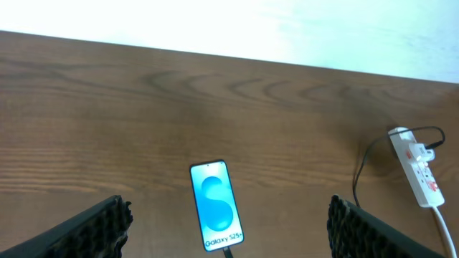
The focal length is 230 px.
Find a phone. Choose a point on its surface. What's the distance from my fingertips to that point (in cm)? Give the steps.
Where the fingertips would meet: at (229, 211), depth ≈ 9.5 cm
Phone: at (220, 226), depth ≈ 42.4 cm
Ahead = object depth − fingertip depth = 42.4 − 9.5 = 32.9 cm
Right of the fingertips ≈ -1.9 cm
Down from the fingertips ≈ 14.4 cm
Total distance = √(ahead² + right² + down²) = √(32.9² + (-1.9)² + 14.4²) = 36.0 cm
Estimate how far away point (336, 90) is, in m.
0.670
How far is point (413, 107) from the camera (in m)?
0.723
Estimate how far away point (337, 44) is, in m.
0.620
